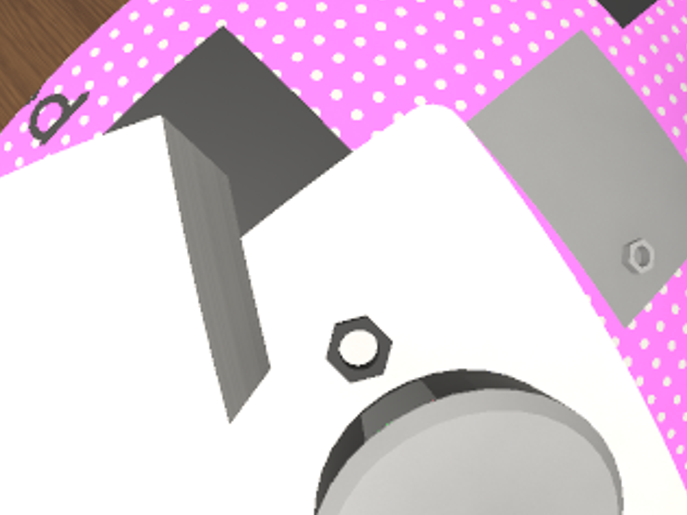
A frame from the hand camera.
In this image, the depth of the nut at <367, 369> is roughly 129 mm.
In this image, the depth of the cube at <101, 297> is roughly 82 mm.
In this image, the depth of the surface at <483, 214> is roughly 141 mm.
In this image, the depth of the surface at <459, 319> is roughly 139 mm.
